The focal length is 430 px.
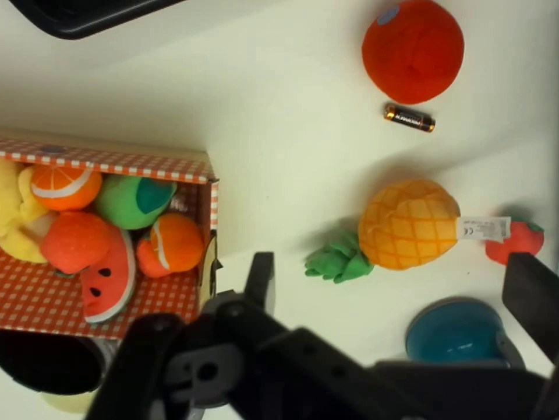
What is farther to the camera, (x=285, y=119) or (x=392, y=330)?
(x=392, y=330)

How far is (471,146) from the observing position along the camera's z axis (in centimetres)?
43.2

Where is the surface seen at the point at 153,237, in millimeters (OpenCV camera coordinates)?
(-115, 25, 400)

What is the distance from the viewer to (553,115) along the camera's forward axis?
414mm

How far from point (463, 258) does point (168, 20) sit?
408mm

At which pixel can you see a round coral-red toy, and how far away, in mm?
(74, 236), 371 mm

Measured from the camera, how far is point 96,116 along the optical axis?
42.1 centimetres

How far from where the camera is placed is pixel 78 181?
370 mm

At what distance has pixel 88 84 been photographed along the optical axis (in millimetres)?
406

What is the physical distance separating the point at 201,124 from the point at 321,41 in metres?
0.14

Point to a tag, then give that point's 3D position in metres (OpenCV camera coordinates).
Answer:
[474,227], at (0.181, 0.016, 0.387)

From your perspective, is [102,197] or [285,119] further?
[285,119]

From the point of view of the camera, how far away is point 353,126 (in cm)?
42.3

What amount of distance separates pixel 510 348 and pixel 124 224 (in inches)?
17.75

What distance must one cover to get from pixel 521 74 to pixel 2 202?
0.49m

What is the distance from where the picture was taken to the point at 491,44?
38.2cm

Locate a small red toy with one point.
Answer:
(515,242)

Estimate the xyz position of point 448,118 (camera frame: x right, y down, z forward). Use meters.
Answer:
(0.168, -0.092, 0.417)

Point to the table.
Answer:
(279, 117)

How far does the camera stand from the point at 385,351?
587mm

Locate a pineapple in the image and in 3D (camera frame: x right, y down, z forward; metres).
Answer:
(407,224), at (0.117, 0.013, 0.382)

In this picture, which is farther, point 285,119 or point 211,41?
point 285,119

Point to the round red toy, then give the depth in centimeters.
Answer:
(413, 55), 31.4 centimeters
